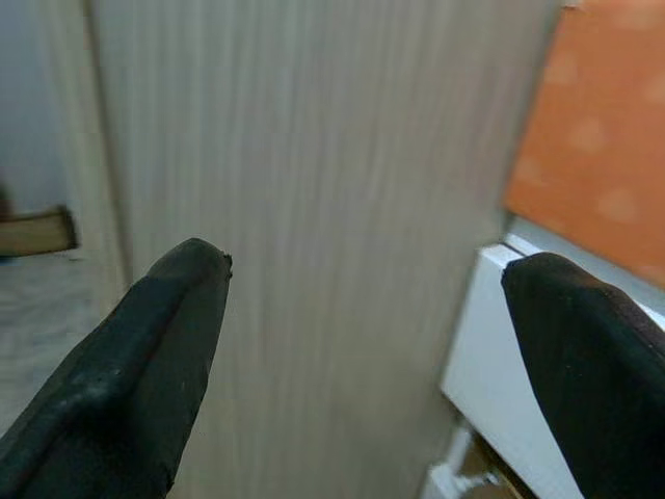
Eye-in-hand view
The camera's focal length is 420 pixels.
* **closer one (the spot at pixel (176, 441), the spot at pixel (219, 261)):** The spot at pixel (176, 441)
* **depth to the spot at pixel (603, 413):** 6.6 cm
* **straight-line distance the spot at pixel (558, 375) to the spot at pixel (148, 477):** 7.2 cm
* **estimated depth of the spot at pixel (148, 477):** 6.4 cm
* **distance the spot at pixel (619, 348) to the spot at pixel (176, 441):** 7.2 cm
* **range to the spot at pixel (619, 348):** 6.3 cm
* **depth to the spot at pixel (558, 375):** 7.8 cm
